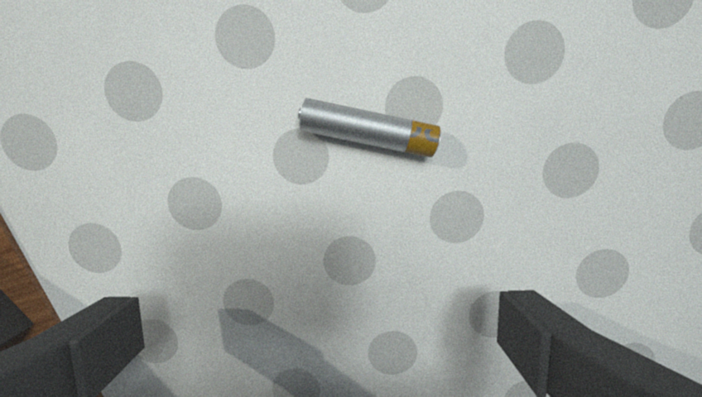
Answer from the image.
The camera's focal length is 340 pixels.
am I lined up on point [203, 358] to within 2 cm
Reply YES or NO.
Answer:
NO
The distance from the gripper fingertips to the battery is what (cm)? Round it.
Answer:
Around 6 cm to the battery.
Identify the one nearer the gripper fingertips: point [425, 162] or point [648, 277].
Answer:
It's point [425, 162] that's closer.
